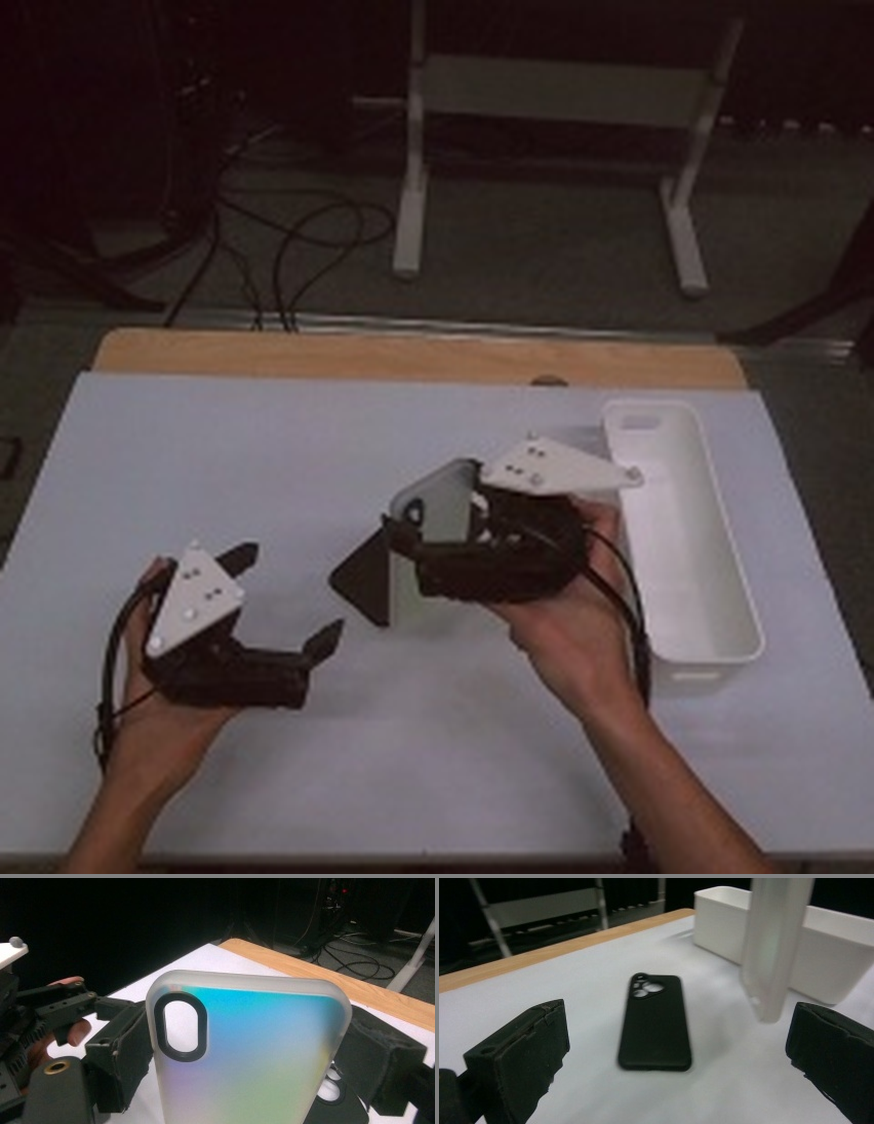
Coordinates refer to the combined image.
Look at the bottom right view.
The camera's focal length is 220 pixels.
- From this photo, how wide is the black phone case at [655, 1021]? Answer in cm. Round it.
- Approx. 7cm.
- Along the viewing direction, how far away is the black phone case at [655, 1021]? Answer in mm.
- Approx. 264mm.
